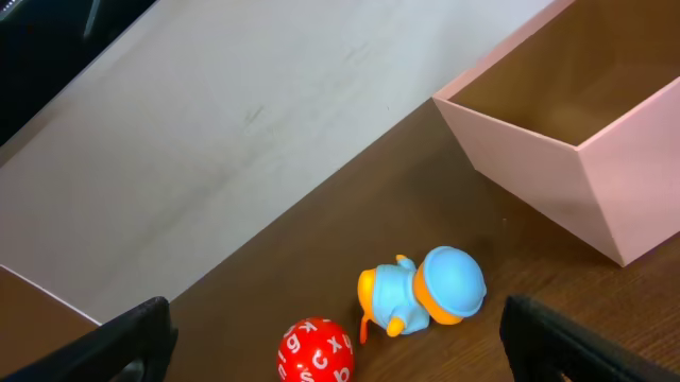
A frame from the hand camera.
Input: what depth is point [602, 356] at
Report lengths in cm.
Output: 6 centimeters.
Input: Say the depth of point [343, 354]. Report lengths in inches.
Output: 11 inches.
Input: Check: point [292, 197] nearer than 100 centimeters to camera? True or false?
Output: True.
